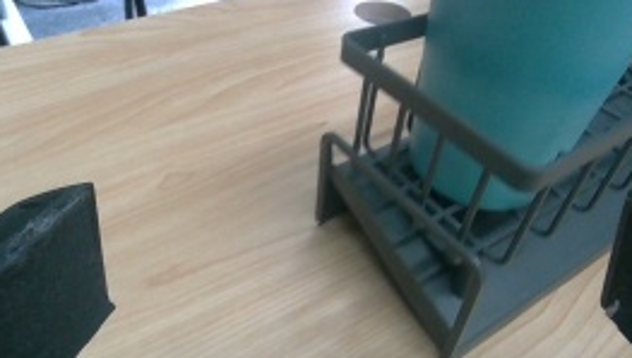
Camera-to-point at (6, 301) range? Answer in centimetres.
6.1cm
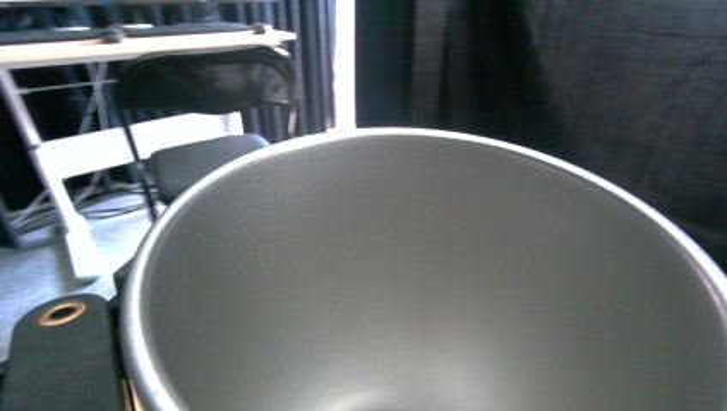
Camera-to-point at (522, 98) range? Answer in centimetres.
121.7cm
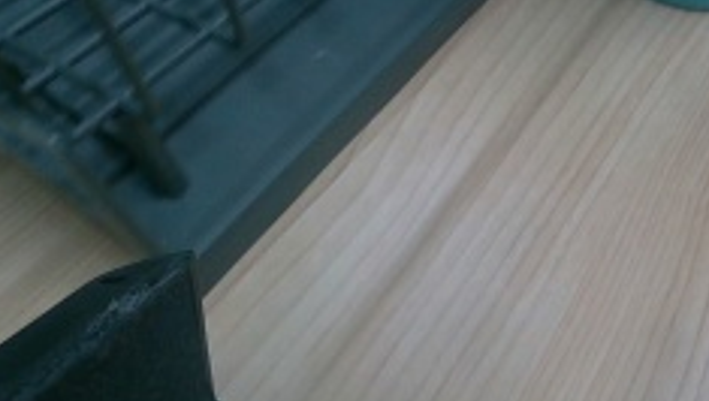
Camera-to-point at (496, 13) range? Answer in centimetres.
22.6cm
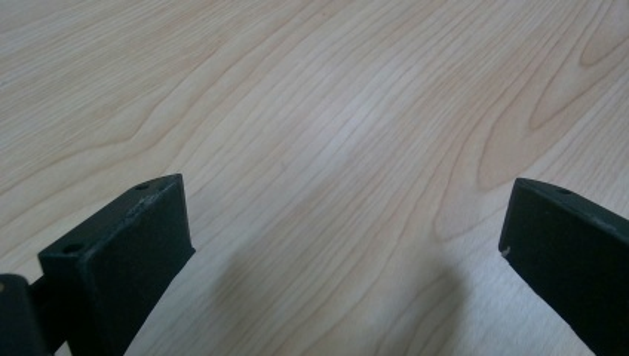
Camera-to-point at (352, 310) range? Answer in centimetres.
10.4cm
